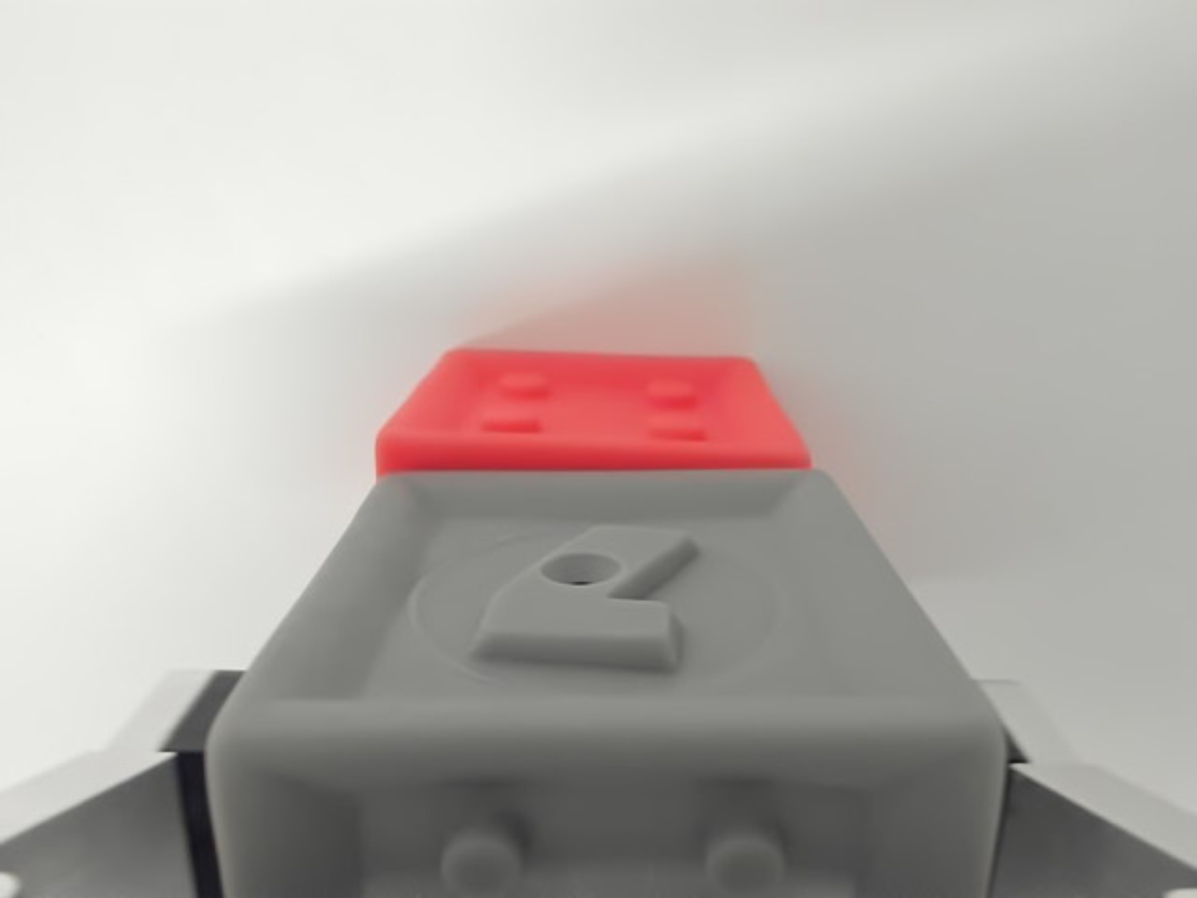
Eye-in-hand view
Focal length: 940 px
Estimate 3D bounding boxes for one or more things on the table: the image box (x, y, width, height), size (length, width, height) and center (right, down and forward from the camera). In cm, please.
- red plastic block: [376, 350, 434, 127]; [5.1, 0.6, 5.1]; [0.0, -0.8, 13.9] cm

